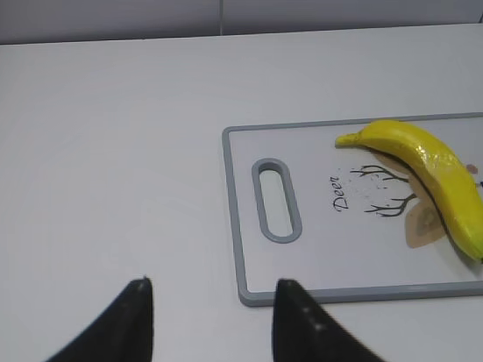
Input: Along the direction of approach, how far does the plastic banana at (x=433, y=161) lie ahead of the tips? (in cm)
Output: Still 31.1cm.
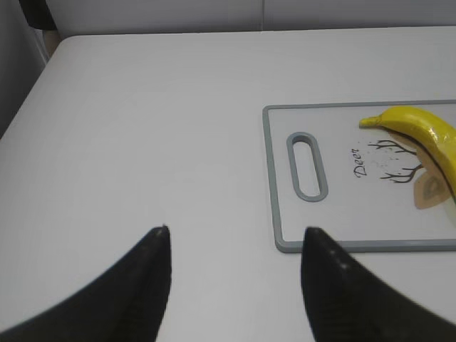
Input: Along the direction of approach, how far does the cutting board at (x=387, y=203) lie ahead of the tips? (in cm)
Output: Still 25.9cm.
